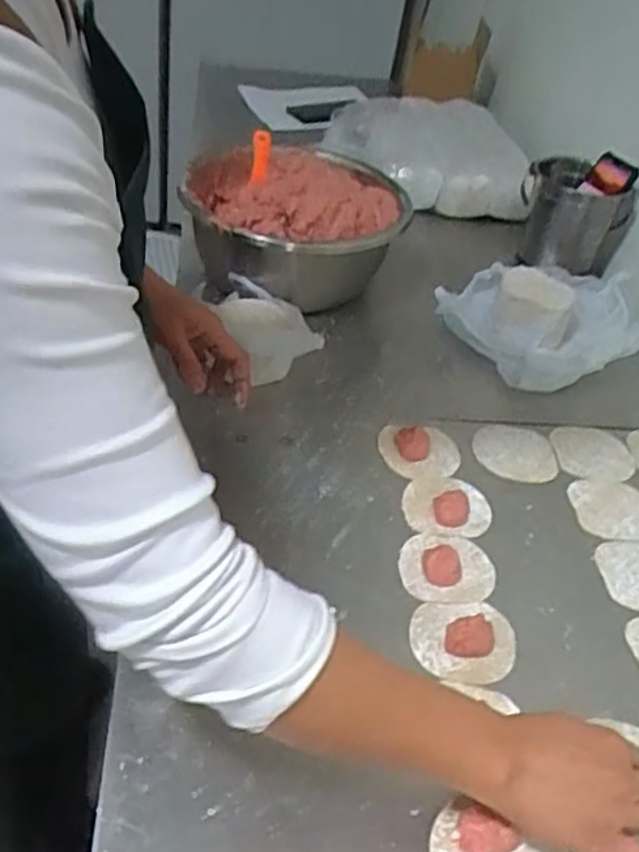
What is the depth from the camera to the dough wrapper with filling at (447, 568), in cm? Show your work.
Edge pixels: (397, 568), (495, 569)
Physical span across the line of sight ≈ 8.6 cm
Span in pixels = √((495 − 397)² + (569 − 568)²) = 98 px
Focal length ≈ 780 px
Depth = focal length × physical span ÷ span in pixels = 780 × 8.6 ÷ 98 = 68.4 cm
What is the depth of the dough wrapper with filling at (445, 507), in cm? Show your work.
Edge pixels: (400, 504), (493, 513)
Physical span across the line of sight ≈ 8.9 cm
Span in pixels = √((493 − 400)² + (513 − 504)²) = 93 px
Depth = focal length × physical span ÷ span in pixels = 780 × 8.9 ÷ 93 = 74.6 cm
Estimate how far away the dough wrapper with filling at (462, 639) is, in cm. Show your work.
Edge pixels: (409, 644), (516, 645)
Physical span across the line of sight ≈ 8.7 cm
Span in pixels = √((516 − 409)² + (645 − 644)²) = 107 px
Depth = focal length × physical span ÷ span in pixels = 780 × 8.7 ÷ 107 = 63.4 cm
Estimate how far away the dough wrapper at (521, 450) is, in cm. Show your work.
Edge pixels: (471, 447), (557, 461)
Physical span across the line of sight ≈ 9.1 cm
Span in pixels = √((557 − 471)² + (461 − 447)²) = 87 px
Depth = focal length × physical span ÷ span in pixels = 780 × 9.1 ÷ 87 = 81.6 cm
